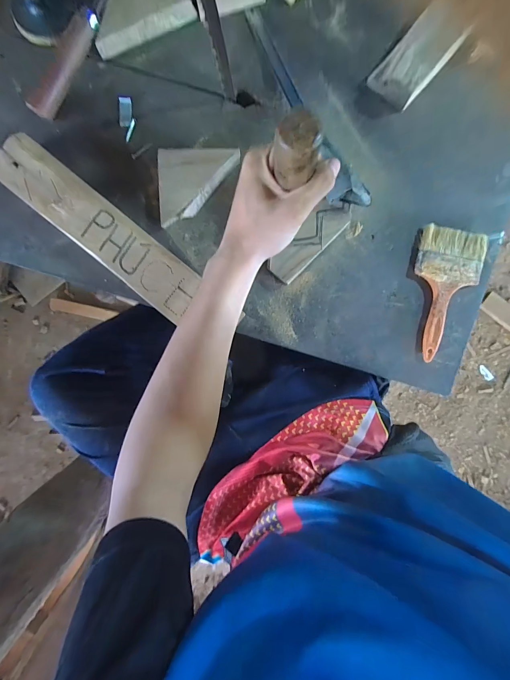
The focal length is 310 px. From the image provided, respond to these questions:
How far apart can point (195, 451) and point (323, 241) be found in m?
0.318

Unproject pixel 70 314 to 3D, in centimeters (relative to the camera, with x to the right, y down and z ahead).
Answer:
(-72.0, -9.8, 119.3)

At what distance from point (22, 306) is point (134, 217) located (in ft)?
3.486

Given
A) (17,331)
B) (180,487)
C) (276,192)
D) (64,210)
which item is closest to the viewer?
(276,192)

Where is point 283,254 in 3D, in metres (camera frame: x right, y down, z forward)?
(0.040, -0.120, 0.428)

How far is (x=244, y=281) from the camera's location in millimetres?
295

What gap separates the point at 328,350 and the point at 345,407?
0.091 meters

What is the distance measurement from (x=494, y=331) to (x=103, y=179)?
4.739 feet

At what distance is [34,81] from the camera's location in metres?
0.451

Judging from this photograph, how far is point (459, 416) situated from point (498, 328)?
1.293ft

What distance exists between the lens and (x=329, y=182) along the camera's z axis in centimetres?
25.1

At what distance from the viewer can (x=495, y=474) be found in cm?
122.6

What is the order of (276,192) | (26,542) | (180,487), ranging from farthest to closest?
1. (26,542)
2. (180,487)
3. (276,192)

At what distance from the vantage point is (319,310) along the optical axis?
1.494ft

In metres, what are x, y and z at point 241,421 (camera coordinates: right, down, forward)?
(-0.021, 0.124, 0.468)

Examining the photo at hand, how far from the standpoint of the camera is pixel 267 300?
45.5 centimetres

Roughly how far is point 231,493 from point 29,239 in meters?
0.474

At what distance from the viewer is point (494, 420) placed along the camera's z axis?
1.227 metres

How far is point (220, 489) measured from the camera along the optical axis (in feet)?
1.433

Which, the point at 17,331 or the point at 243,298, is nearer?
the point at 243,298

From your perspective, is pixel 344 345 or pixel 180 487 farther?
pixel 344 345

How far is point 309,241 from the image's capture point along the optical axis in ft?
1.403
